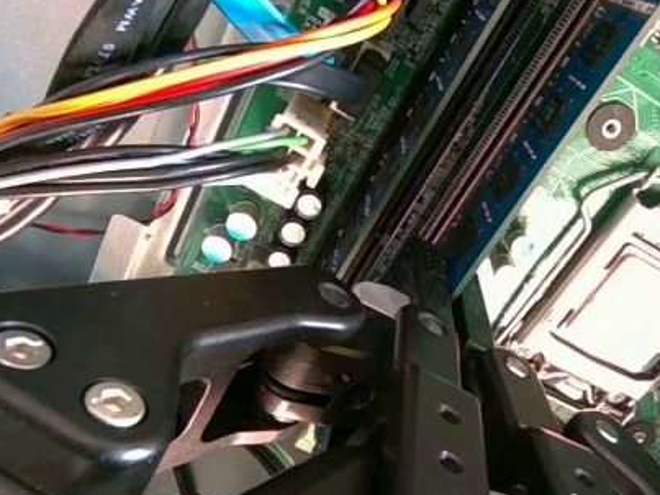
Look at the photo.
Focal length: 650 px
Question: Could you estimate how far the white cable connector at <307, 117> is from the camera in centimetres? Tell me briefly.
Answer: The white cable connector at <307, 117> is at a depth of 14 cm.

